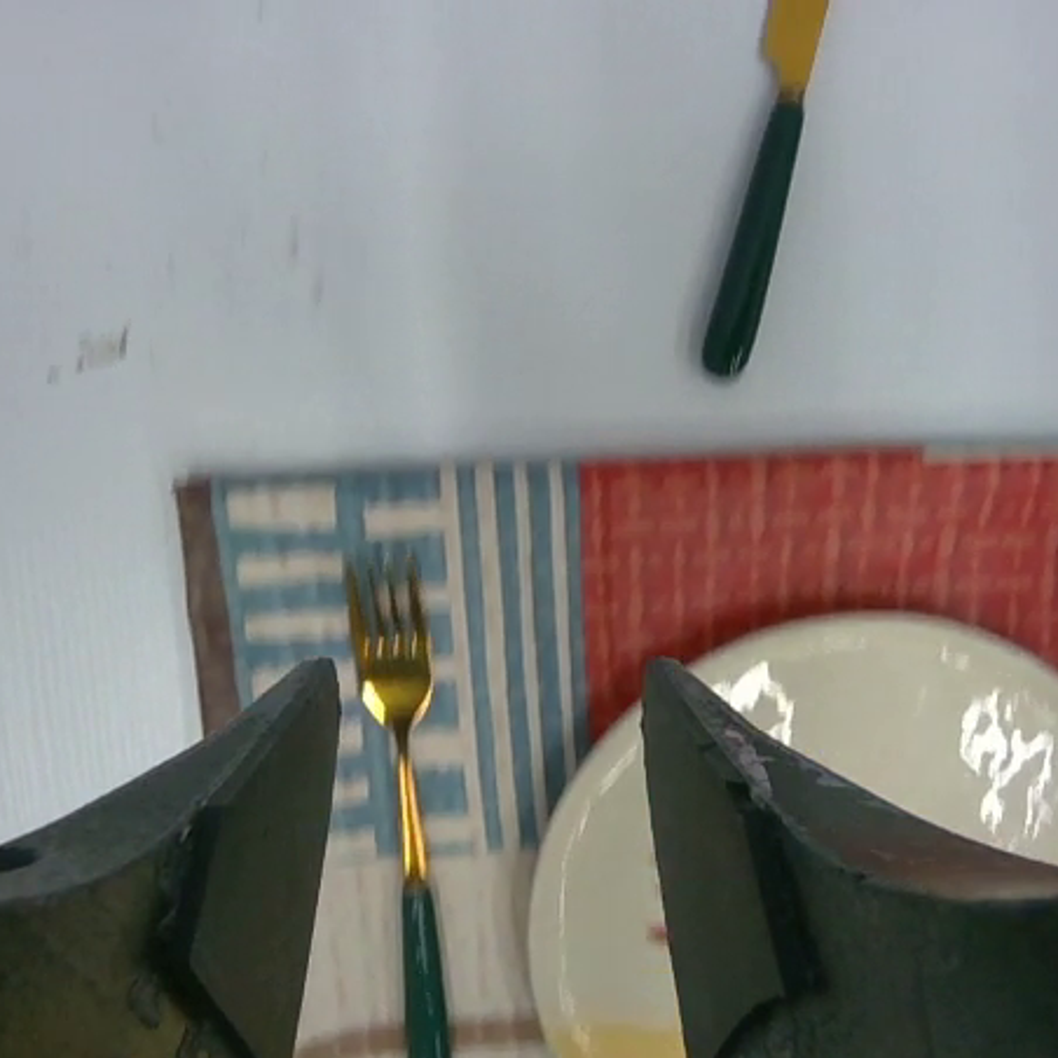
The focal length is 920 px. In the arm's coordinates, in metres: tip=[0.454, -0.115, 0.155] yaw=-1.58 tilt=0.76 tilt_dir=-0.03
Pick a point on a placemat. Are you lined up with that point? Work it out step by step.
Placemat: at (567, 572)
Where the gripper would land if lowered vertically: (485, 572)
Error right in the image ≈ 0.025 m
Error up in the image ≈ 0.000 m
Image right, in the arm's axes = (cos(yaw), sin(yaw)) = (cos(-1.58), sin(-1.58)) = (-0.009, -1.000)
Image up, in the arm's axes = (-sin(yaw), cos(yaw)) = (1.000, -0.009)
Move = error right × image right + error up × image up = 0.025 × (-0.009, -1.000) + 0.000 × (1.000, -0.009) = (0.000, -0.025) m
Target = tip + move = (0.454, -0.115) + (0.000, -0.025) = (0.454, -0.140) m
Distance to move = √(0.000² + (-0.025)²) = 0.025 m
Lined up (within 0.02 m)? 0.025 ≥ 0.02, so no
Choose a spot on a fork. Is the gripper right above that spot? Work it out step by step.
Fork: at (389, 637)
Where the gripper would land if lowered vertically: (485, 572)
Error right in the image ≈ -0.030 m
Error up in the image ≈ -0.020 m
Image right, in the arm's axes = (cos(yaw), sin(yaw)) = (cos(-1.58), sin(-1.58)) = (-0.009, -1.000)
Image up, in the arm's axes = (-sin(yaw), cos(yaw)) = (1.000, -0.009)
Move = error right × image right + error up × image up = -0.030 × (-0.009, -1.000) + (-0.020) × (1.000, -0.009) = (-0.020, 0.030) m
Target = tip + move = (0.454, -0.115) + (-0.020, 0.030) = (0.434, -0.085) m
Distance to move = √((-0.020)² + 0.030²) = 0.036 m
Lined up (within 0.02 m)? 0.036 ≥ 0.02, so no
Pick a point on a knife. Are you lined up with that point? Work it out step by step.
Knife: at (792, 36)
Where the gripper would land if lowered vertically: (485, 572)
Error right in the image ≈ 0.092 m
Error up in the image ≈ 0.157 m
Image right, in the arm's axes = (cos(yaw), sin(yaw)) = (cos(-1.58), sin(-1.58)) = (-0.009, -1.000)
Image up, in the arm's axes = (-sin(yaw), cos(yaw)) = (1.000, -0.009)
Move = error right × image right + error up × image up = 0.092 × (-0.009, -1.000) + 0.157 × (1.000, -0.009) = (0.156, -0.093) m
Target = tip + move = (0.454, -0.115) + (0.156, -0.093) = (0.610, -0.208) m
Distance to move = √(0.156² + (-0.093)²) = 0.182 m
Lined up (within 0.02 m)? 0.182 ≥ 0.02, so no
